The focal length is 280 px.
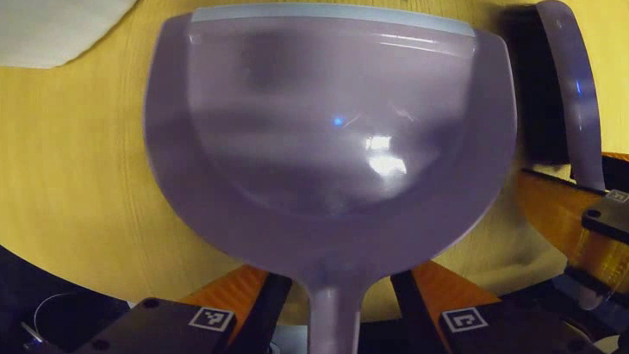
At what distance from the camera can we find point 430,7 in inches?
6.93

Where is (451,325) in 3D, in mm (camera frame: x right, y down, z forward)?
(42, 56, 70)

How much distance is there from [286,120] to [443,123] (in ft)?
0.322

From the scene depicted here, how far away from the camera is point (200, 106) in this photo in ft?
0.526

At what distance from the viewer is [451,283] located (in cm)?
10.5

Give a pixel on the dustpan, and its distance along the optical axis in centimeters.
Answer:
[330, 127], 16.4 centimeters

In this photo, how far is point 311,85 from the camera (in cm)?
15.9

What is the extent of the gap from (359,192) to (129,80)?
21.1 cm

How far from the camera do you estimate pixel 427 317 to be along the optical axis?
0.083 metres

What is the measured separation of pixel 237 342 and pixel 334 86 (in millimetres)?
155

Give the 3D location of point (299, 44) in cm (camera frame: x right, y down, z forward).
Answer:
(-1.1, -9.1, 15.2)

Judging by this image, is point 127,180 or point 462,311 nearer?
point 462,311

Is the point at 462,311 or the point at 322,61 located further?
the point at 322,61

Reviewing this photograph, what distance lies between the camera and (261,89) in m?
0.160

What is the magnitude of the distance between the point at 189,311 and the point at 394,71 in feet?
0.577

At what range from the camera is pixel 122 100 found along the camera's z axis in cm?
18.7

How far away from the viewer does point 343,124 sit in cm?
16.3
